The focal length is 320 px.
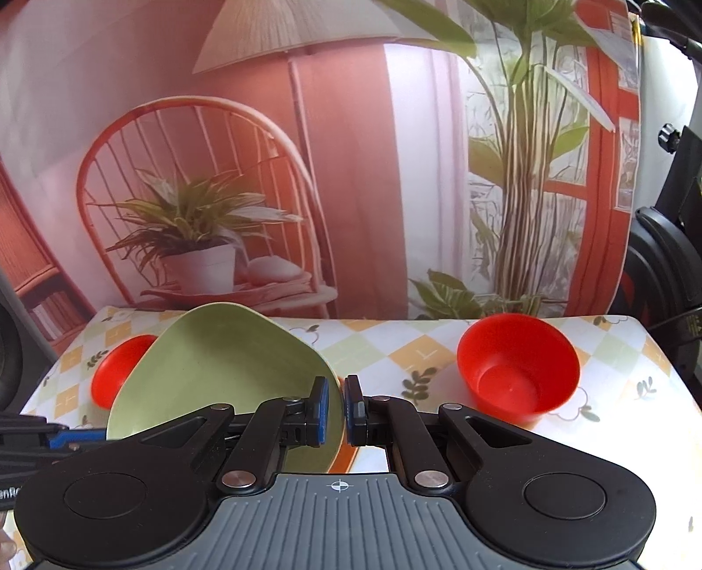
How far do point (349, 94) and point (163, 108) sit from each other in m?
0.24

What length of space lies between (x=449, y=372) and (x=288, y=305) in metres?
0.31

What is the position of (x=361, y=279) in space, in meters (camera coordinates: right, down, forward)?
(0.040, -0.041, 0.514)

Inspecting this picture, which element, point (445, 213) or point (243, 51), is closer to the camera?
point (243, 51)

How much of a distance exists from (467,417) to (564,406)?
0.26 metres

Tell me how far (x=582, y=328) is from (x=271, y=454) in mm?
407

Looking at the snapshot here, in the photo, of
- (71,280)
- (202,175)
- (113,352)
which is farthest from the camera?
(71,280)

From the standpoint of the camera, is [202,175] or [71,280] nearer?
[202,175]

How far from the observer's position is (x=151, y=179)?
0.40 metres

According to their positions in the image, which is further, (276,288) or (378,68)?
(276,288)

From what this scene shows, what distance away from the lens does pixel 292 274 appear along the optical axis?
0.52 meters

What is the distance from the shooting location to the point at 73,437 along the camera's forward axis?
0.14m

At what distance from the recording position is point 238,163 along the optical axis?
1.290 feet

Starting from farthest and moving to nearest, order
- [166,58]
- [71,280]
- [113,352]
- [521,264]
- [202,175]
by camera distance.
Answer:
[71,280], [521,264], [202,175], [113,352], [166,58]

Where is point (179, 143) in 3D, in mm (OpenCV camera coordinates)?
(-209, -217, 364)

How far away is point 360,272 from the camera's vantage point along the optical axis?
1.657 ft

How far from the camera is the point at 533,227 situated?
1.350ft

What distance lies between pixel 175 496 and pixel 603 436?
1.106ft

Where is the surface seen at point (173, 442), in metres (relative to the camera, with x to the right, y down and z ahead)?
(-0.042, 0.036, 0.073)

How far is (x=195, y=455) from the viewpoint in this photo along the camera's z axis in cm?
6.2

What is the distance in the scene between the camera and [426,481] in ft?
0.18

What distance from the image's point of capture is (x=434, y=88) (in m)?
0.32

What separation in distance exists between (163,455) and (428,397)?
27.8 centimetres
